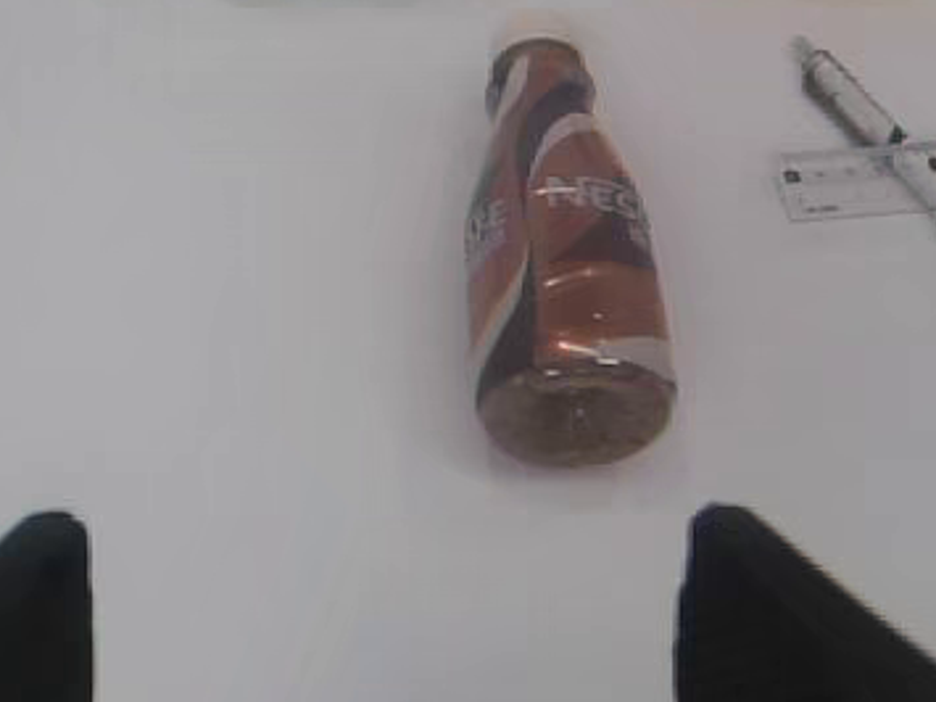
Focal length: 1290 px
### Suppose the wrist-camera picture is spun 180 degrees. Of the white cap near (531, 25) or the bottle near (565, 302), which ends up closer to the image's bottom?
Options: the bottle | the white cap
the white cap

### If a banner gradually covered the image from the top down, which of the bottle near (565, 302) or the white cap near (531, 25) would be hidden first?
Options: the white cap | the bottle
the white cap

